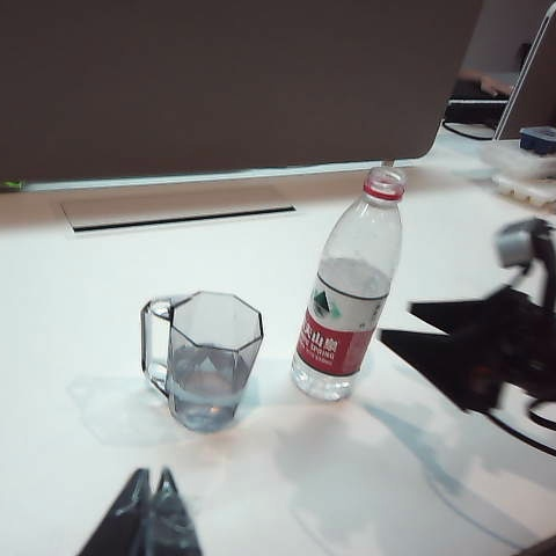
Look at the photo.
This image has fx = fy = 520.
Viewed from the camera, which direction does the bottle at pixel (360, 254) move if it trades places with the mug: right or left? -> Left.
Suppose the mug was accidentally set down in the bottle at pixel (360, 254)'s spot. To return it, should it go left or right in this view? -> Left.
